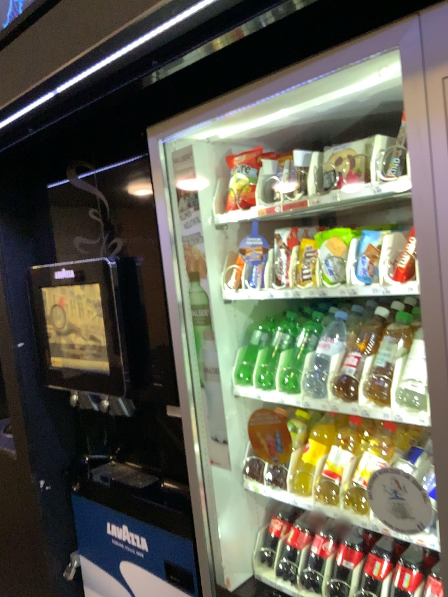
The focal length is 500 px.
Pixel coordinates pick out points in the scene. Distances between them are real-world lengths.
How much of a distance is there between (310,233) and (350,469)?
60 centimetres

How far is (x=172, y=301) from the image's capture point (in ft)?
4.22

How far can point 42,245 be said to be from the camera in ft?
5.77

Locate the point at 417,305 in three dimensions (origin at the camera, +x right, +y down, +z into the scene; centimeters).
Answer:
(42, 3, 108)

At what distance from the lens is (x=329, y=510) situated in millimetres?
1239

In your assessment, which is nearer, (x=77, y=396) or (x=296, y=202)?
(x=296, y=202)

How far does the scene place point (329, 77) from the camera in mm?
955

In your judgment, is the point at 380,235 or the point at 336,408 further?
the point at 336,408

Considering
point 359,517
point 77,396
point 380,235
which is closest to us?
point 380,235

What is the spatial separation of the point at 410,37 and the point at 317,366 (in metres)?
0.76

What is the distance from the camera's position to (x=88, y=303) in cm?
157

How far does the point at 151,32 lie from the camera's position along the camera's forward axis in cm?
85

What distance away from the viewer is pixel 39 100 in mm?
1109

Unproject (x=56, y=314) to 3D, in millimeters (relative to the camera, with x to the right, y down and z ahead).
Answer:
(-565, 77, 1699)

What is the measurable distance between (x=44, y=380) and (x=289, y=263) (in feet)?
3.34

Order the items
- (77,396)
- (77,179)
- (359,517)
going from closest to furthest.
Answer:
(359,517), (77,179), (77,396)

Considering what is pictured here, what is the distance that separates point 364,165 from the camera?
109 centimetres

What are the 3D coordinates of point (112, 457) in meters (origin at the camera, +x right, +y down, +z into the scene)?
(-0.41, 0.61, 1.84)

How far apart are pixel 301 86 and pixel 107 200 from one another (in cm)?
73

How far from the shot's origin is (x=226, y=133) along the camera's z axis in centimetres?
121

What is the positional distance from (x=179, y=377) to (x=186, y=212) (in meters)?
0.44

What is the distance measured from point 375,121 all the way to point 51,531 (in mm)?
1758

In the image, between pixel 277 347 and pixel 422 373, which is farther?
pixel 277 347
